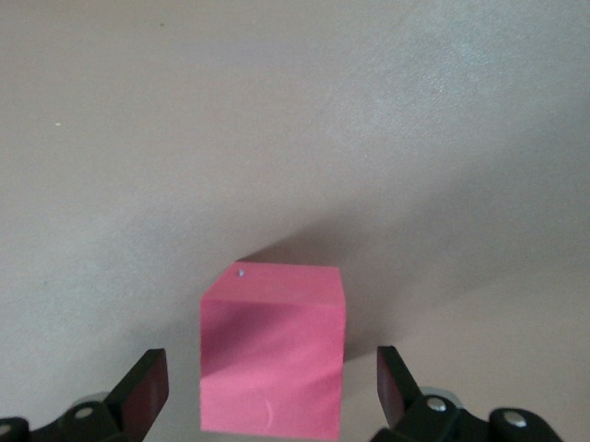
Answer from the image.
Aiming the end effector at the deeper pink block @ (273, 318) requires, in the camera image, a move up.
